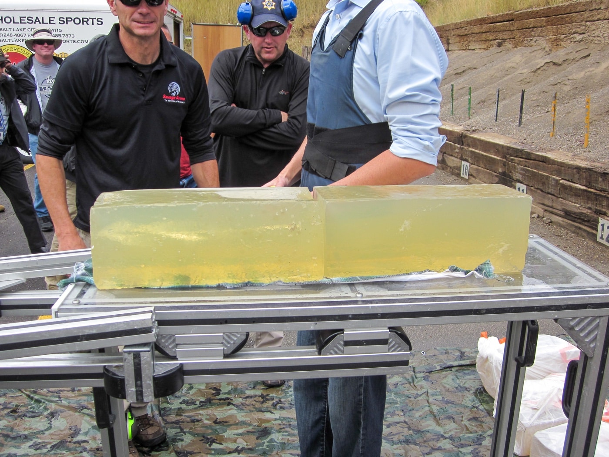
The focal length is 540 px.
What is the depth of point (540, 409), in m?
2.309
